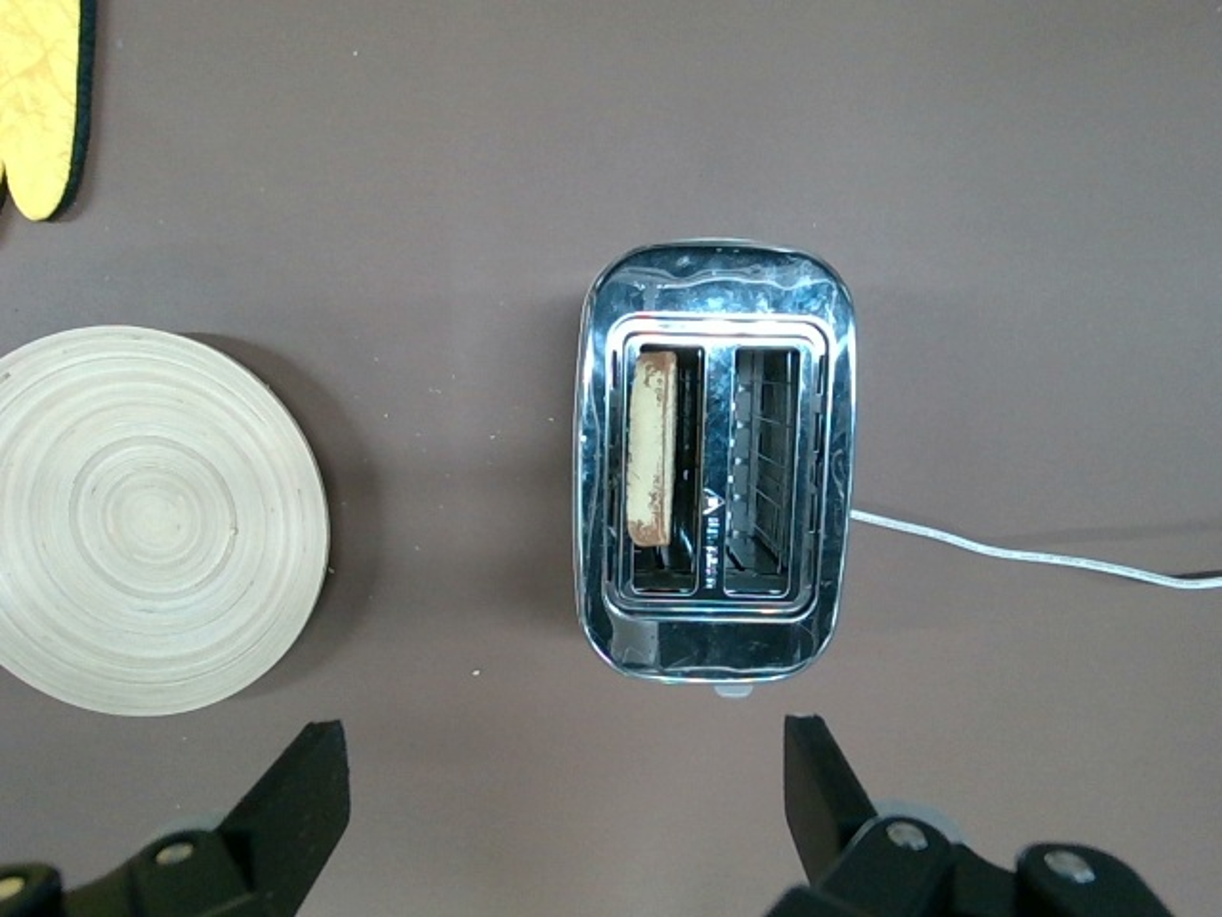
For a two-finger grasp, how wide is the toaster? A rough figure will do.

Somewhere near 15 cm.

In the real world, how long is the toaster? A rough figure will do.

I make the toaster about 24 cm.

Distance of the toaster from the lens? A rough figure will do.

Looks like 40 cm.

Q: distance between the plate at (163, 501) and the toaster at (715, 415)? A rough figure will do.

I get 45 cm.

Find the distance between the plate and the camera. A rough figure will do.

About 57 cm from the camera.

